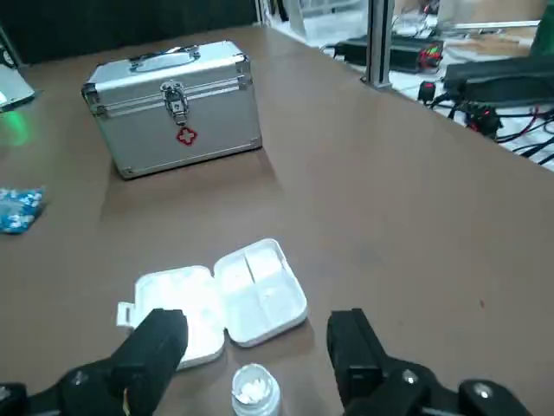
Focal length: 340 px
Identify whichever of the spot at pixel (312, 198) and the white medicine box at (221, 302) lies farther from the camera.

the spot at pixel (312, 198)

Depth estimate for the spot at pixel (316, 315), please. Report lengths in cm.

31.7cm

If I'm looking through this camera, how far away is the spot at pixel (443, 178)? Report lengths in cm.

46.8cm

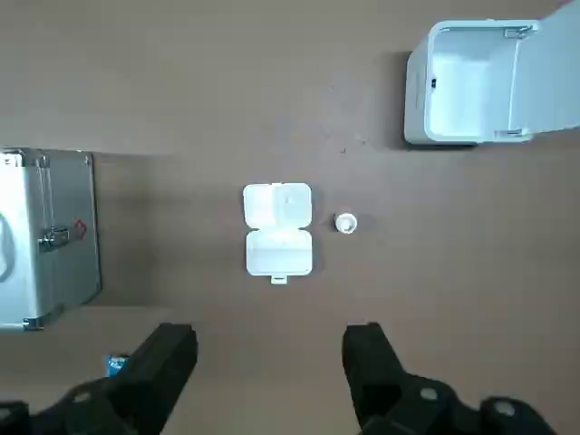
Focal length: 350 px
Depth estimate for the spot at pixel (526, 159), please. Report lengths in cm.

57.2cm

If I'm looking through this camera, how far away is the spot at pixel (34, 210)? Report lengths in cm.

46.0cm

